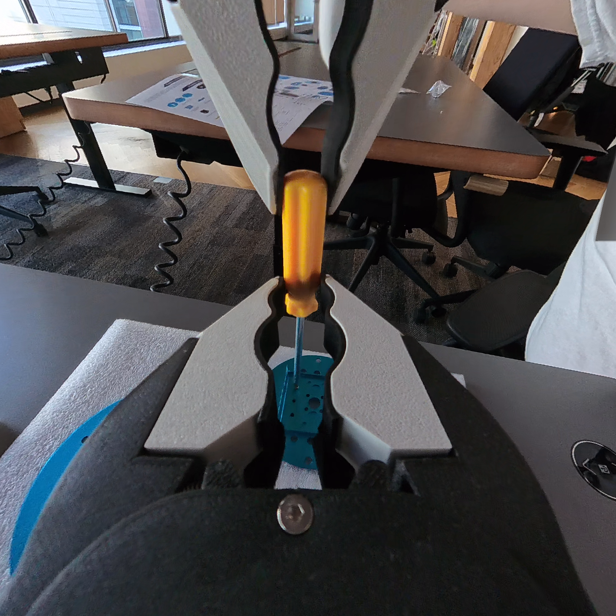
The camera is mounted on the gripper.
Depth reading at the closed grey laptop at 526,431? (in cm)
20.2

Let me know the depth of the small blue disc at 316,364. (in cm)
22.6

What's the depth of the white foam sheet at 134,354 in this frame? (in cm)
22.6

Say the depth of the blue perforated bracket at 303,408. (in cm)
19.9

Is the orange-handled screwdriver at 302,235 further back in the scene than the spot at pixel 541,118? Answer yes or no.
no

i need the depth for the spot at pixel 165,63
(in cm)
441.9

